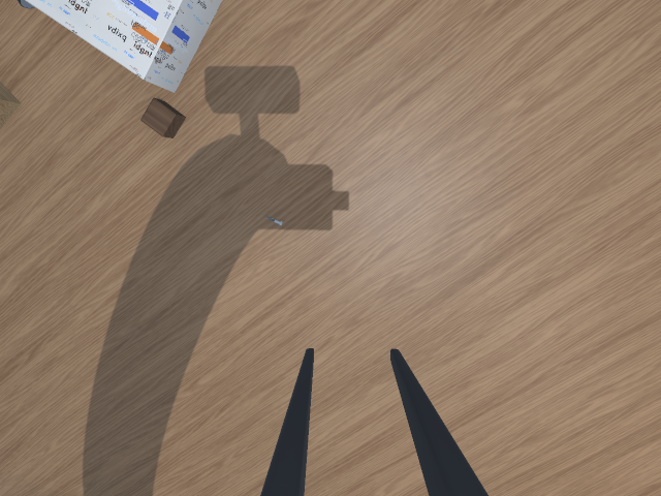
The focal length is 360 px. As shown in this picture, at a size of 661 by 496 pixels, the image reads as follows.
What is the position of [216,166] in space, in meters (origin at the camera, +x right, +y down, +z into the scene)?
(-0.121, -0.085, 0.378)

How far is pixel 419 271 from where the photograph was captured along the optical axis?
0.396m

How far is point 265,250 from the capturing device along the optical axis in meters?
0.396

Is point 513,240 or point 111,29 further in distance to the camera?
point 513,240

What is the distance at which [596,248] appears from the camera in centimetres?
38.3

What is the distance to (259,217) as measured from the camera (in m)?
0.388

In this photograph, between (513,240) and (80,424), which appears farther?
(80,424)

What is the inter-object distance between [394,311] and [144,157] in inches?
12.51

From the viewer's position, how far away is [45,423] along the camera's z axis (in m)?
0.458

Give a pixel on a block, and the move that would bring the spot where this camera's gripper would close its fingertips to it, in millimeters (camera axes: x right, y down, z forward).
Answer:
(162, 118), offset (-170, -169, 193)

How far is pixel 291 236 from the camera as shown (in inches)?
15.42

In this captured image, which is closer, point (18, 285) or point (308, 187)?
point (308, 187)

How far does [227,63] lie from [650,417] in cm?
61.2

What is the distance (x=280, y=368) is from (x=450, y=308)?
8.26 inches

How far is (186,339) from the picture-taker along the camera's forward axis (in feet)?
1.392

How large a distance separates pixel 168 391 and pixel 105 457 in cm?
13.8

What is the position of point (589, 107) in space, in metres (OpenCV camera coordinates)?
(0.250, -0.135, 0.353)

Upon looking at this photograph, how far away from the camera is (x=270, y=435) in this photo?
450mm
